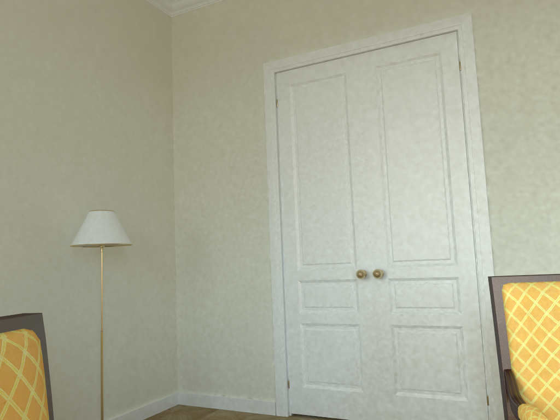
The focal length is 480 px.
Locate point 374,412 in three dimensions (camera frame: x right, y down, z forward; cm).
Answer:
(67, 143, 343)

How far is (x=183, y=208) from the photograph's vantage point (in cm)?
431

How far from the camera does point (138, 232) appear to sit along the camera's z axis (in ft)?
12.8

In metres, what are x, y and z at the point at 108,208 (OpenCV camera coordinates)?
(-1.29, -0.01, 3.64)

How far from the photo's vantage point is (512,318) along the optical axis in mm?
1712

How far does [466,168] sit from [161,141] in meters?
2.52

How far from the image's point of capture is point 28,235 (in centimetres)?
303

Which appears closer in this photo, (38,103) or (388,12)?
(38,103)

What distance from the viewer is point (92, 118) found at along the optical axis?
358cm

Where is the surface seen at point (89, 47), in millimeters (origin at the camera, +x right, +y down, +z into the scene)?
(-1416, -1209, 3615)

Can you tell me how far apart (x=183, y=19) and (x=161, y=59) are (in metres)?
0.45

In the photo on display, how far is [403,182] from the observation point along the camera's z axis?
347 centimetres

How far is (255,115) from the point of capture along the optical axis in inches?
159

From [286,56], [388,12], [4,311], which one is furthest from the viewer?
[286,56]

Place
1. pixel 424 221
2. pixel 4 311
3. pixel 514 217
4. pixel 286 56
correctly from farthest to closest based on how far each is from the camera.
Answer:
pixel 286 56, pixel 424 221, pixel 514 217, pixel 4 311

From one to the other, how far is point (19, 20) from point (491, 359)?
146 inches

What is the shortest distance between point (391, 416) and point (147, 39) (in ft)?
11.8

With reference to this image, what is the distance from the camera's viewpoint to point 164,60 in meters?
4.39

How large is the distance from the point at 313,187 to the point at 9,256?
6.97ft

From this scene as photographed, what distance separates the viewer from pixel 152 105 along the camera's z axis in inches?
165

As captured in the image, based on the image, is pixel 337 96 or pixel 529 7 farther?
pixel 337 96

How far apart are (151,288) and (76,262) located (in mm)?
794

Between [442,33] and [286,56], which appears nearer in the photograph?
[442,33]
